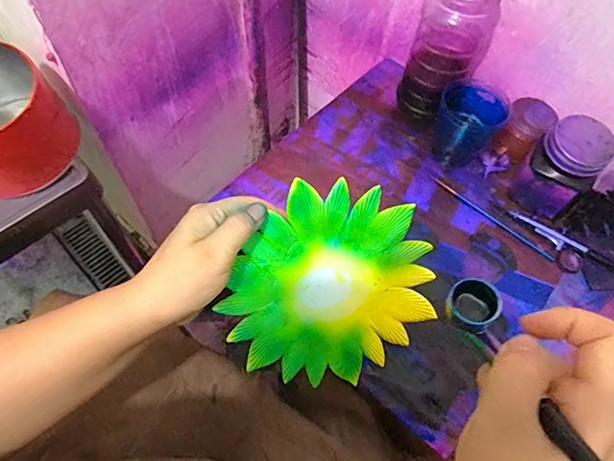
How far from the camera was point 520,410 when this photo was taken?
0.18 m

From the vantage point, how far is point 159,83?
551mm

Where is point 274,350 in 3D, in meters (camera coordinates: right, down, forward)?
(-0.027, 0.100, 0.357)

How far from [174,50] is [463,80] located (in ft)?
1.16

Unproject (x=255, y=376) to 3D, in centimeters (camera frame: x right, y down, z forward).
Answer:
(-6.7, 18.9, 55.5)

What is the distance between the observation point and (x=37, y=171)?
17.95 inches

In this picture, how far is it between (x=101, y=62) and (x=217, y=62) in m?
0.18

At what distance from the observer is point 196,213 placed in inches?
11.92

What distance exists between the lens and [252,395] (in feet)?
1.82

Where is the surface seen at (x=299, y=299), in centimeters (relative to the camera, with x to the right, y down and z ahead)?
(-0.6, 5.6, 34.6)

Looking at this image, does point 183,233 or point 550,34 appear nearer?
point 183,233

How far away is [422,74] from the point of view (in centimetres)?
51.9

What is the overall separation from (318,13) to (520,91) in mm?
320

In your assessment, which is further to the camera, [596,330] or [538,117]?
[538,117]

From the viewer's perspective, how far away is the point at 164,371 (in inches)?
18.20

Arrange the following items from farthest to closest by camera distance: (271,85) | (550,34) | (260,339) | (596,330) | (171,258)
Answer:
(271,85)
(550,34)
(260,339)
(171,258)
(596,330)

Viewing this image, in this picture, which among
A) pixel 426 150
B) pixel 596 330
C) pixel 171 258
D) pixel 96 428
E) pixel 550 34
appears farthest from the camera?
pixel 426 150

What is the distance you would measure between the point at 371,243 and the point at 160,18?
36.7 centimetres

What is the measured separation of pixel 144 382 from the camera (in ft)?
1.45

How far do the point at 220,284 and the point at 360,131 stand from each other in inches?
12.93

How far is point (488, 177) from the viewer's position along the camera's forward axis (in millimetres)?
523

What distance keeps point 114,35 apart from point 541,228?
0.52 meters

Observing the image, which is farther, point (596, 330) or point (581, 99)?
point (581, 99)
